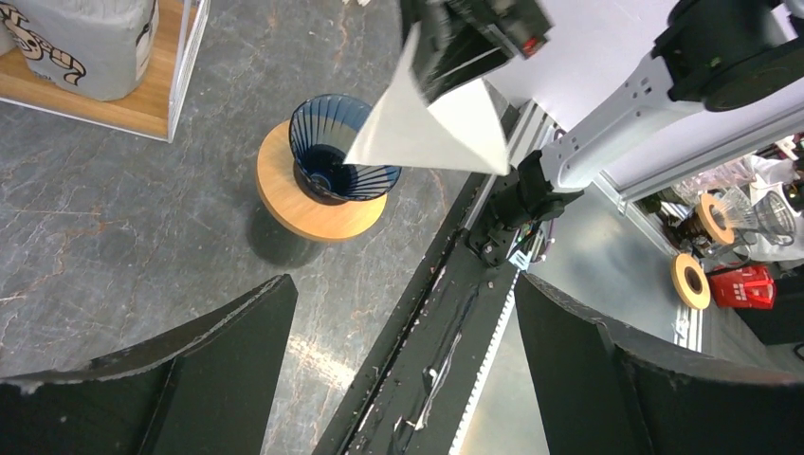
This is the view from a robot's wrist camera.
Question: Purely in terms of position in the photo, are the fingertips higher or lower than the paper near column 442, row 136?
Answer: Lower

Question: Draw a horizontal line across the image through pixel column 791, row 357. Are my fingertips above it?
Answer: Yes

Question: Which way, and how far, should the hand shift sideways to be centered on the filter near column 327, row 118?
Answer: Left: 6.6 centimeters

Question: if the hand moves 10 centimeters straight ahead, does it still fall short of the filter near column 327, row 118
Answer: Yes

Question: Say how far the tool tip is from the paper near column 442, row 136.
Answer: 11.5 centimeters

